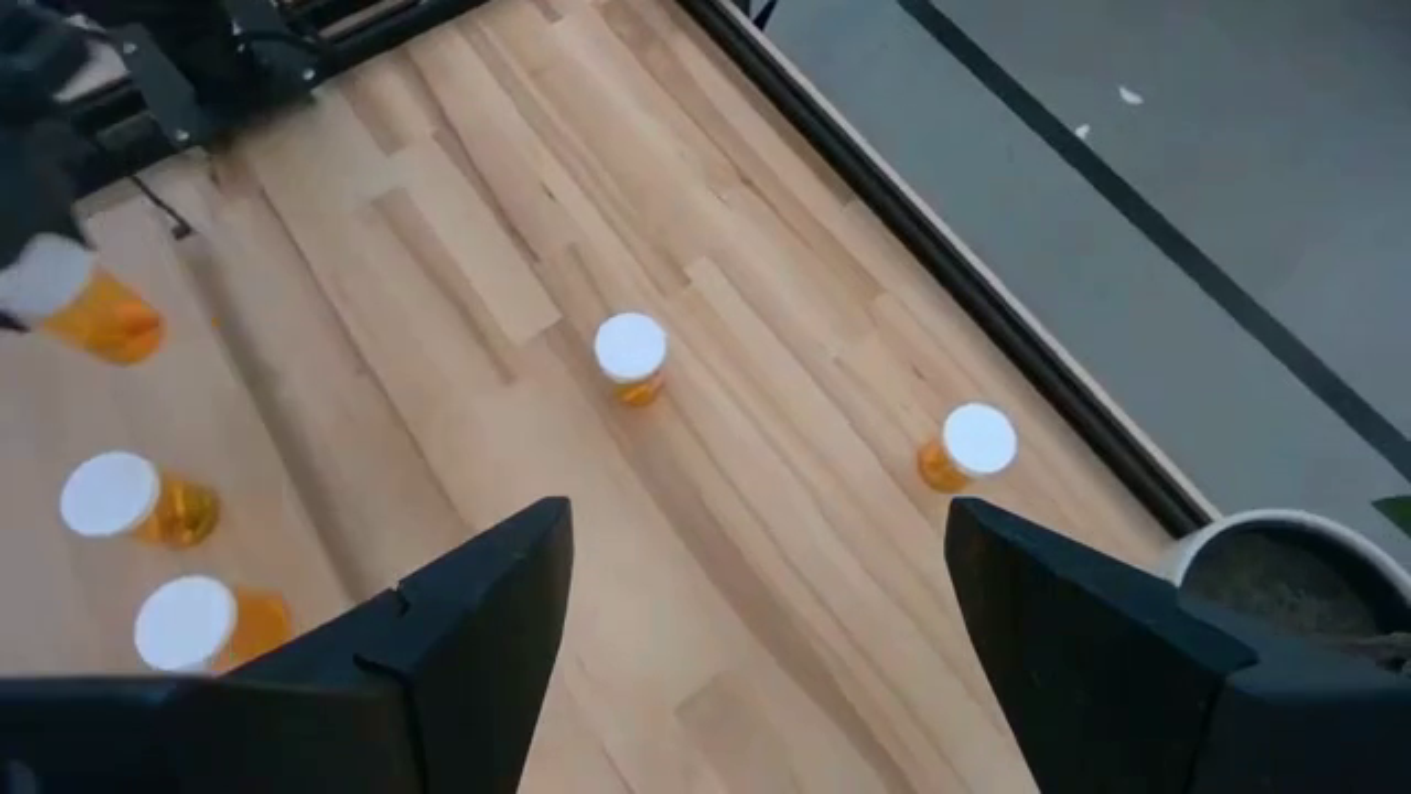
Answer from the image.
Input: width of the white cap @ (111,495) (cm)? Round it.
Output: About 5 centimetres.
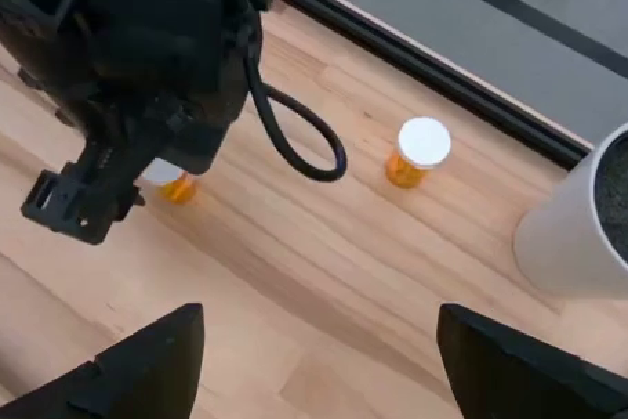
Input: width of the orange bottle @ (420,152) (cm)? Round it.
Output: About 4 centimetres.
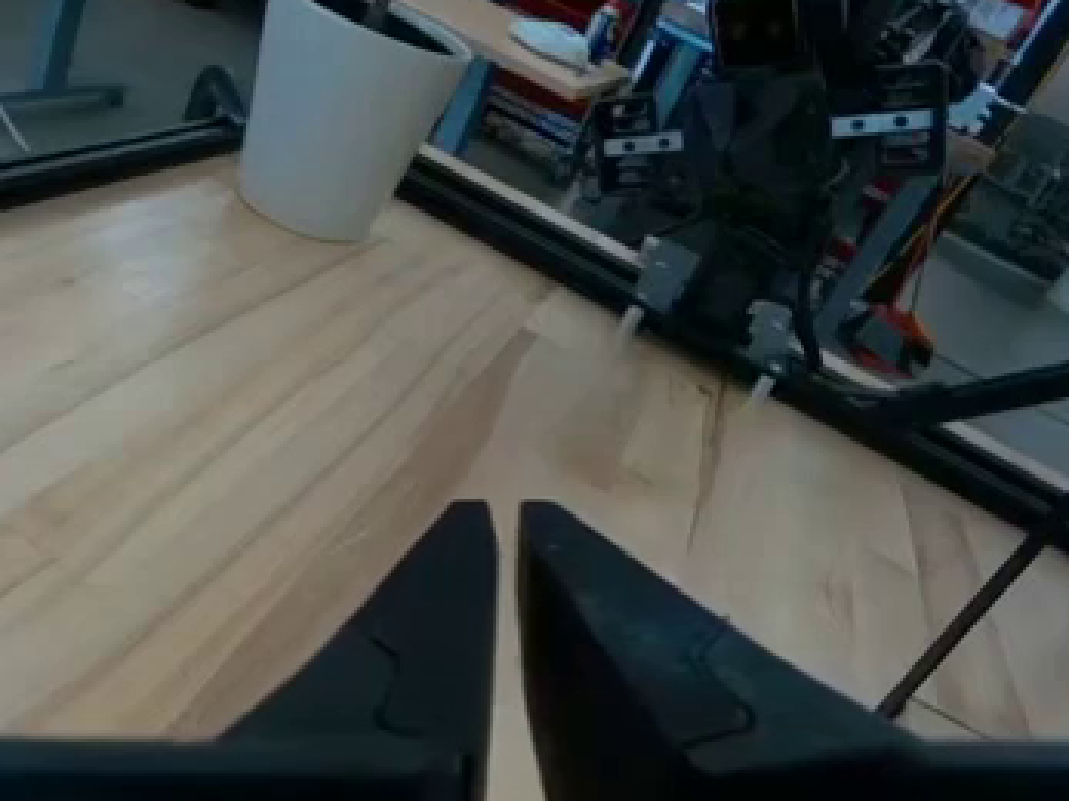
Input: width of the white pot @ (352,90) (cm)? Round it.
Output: About 11 centimetres.
